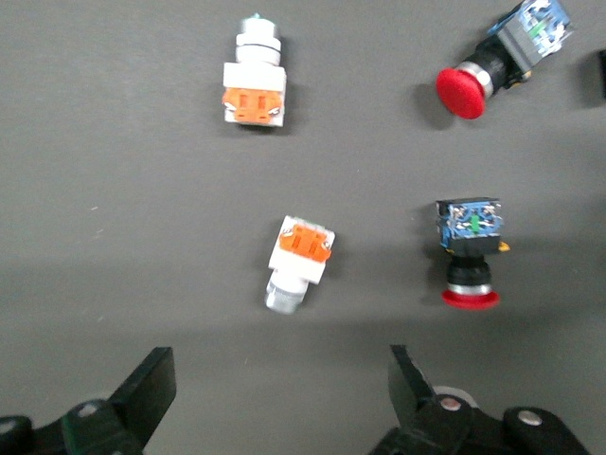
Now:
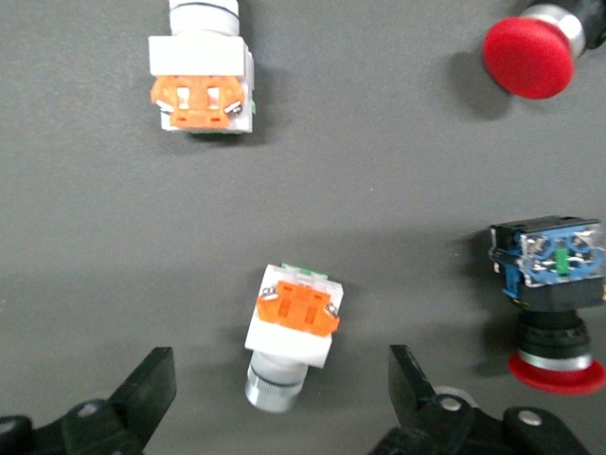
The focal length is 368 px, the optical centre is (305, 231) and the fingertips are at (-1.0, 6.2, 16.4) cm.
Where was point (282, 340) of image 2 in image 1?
[293, 263]
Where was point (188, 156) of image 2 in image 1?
[237, 139]
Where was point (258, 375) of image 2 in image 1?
[275, 286]
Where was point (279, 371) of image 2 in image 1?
[290, 284]
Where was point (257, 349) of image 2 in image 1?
[276, 268]
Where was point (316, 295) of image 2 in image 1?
[318, 235]
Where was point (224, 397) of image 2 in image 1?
[247, 308]
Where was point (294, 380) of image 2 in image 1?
[298, 292]
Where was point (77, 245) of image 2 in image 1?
[153, 194]
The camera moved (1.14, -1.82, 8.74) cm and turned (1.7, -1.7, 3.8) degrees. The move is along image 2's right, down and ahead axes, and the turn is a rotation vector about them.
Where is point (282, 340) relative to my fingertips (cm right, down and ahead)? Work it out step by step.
Match in image 1: (293, 263)
Lens distortion: small
Without the rotation = (293, 263) rotated by (-1.7, 1.7, -3.8) degrees = (306, 274)
Disparity in y = 274 - 340 = -66 px
Pixels from centre = 274 - 231 = 43 px
Depth = (focal length * move down - pixels from centre * move ahead) / disparity = (368 * (-1.82) - 43 * 8.74) / (-66) = (-669.76 - 375.82) / (-66) = -1045.58 / (-66) = 15.8 cm
Right of the camera = (x - centre x) * depth / focal length = (282 - 305) * 15.8 / 368 = -1.0 cm
Down from the camera = (y - centre y) * depth / focal length = (340 - 231) * 15.8 / 368 = 4.7 cm
From the fingertips = (right, down, depth) - fingertips = (-1.0, 4.7, 15.8) - (-1.0, 6.2, 16.4) = (0.0, -1.5, -0.6) cm
Between the fingers? maybe
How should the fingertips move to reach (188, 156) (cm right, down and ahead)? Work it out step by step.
Match in image 1: (237, 139)
Lens distortion: small
Without the rotation = (237, 139) rotated by (-1.7, 1.7, -3.8) degrees = (243, 155)
Disparity in x = 243 - 188 = 55 px
Pixels from centre = 243 - 305 = -62 px
Depth = (focal length * move right - pixels from centre * move ahead) / disparity = (368 * 1.14 - (-62) * 8.74) / 55 = (419.52 - (-541.88)) / 55 = 961.4 / 55 = 17.5 cm
Right of the camera = (x - centre x) * depth / focal length = (188 - 305) * 17.5 / 368 = -5.6 cm
Down from the camera = (y - centre y) * depth / focal length = (156 - 231) * 17.5 / 368 = -3.6 cm
From the fingertips = (right, down, depth) - fingertips = (-5.6, -3.6, 17.5) - (-1.0, 6.2, 16.4) = (-4.6, -9.8, 1.1) cm
Between the fingers? no
